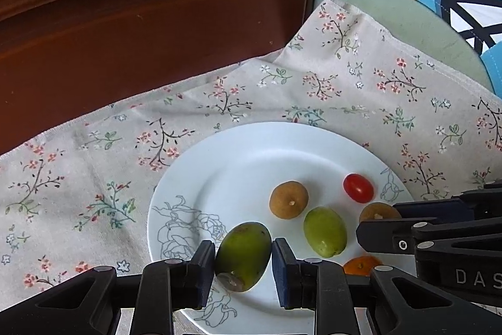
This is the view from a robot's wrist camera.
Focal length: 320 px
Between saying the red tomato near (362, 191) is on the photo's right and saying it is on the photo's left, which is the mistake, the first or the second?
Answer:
the second
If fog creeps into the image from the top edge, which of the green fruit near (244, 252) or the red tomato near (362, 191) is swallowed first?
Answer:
the red tomato
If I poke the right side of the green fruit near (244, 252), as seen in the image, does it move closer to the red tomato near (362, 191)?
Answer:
no
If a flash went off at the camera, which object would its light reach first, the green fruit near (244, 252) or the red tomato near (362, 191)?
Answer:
the green fruit
